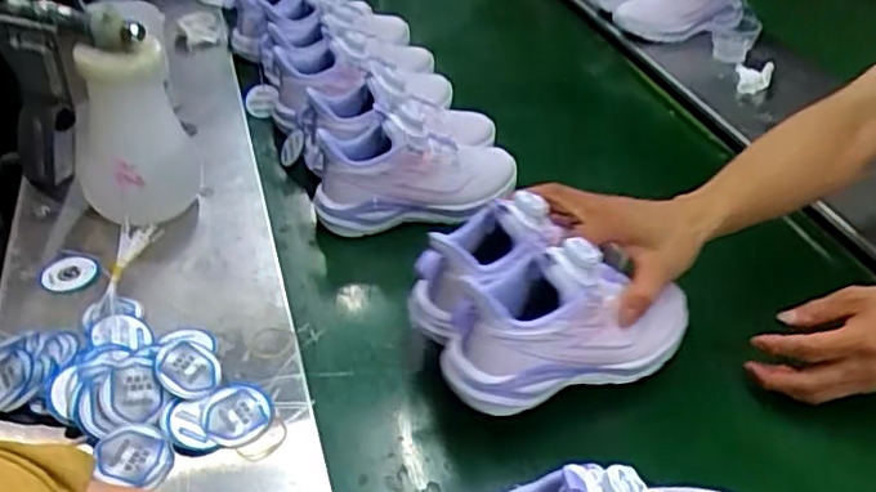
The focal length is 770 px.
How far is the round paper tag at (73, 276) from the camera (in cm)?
67.0
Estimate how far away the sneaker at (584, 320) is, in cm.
59.0
